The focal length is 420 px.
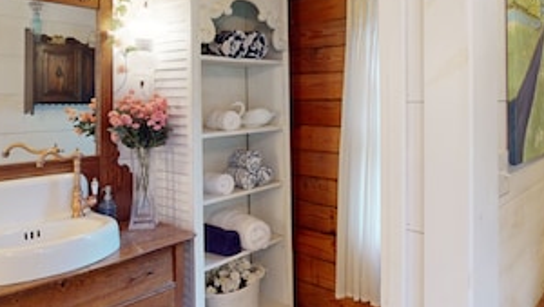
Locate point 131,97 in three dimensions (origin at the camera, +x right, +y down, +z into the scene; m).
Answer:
(-0.65, -0.29, 2.18)

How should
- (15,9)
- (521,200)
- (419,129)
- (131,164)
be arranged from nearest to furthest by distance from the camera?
(419,129) → (521,200) → (15,9) → (131,164)

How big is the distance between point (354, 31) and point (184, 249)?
53.0 inches

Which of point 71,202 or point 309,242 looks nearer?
point 71,202

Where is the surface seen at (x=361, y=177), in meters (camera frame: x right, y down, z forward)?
(0.49, 0.11, 2.18)

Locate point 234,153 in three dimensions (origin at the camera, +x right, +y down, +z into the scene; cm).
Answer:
(-18, -2, 253)

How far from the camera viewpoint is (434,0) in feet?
2.54

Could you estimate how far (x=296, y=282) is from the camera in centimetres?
271

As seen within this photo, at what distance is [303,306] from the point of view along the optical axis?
2660 mm

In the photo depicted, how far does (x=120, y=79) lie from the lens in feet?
7.28

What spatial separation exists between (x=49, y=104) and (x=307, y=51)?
1295mm

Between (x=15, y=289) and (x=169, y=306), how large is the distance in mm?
611

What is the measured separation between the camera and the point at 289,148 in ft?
8.06

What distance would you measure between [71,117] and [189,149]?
0.53 m

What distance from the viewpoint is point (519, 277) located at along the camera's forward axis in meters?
1.12

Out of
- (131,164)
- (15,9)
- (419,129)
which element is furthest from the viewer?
(131,164)

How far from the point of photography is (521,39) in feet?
3.17

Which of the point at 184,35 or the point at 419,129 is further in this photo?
the point at 184,35

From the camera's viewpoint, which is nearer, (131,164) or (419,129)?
(419,129)

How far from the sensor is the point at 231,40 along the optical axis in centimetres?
222

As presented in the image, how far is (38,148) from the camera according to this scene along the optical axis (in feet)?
6.67

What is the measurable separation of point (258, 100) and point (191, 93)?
594 millimetres

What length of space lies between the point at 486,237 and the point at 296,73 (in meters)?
1.86
